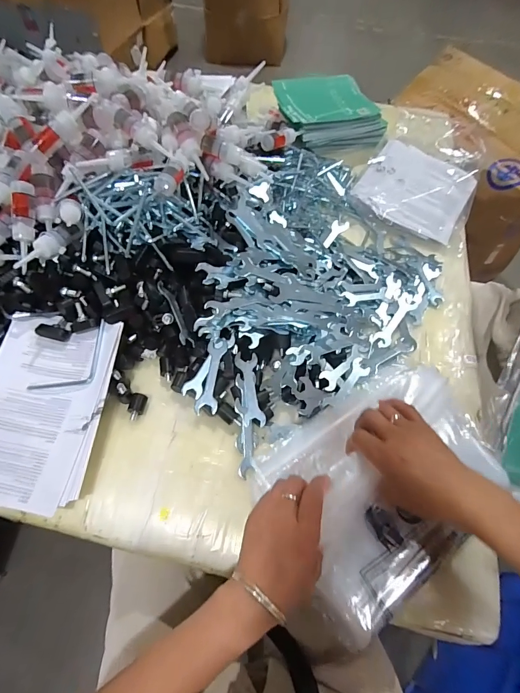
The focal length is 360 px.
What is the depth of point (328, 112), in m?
0.72
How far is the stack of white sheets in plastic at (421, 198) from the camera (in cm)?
66.6
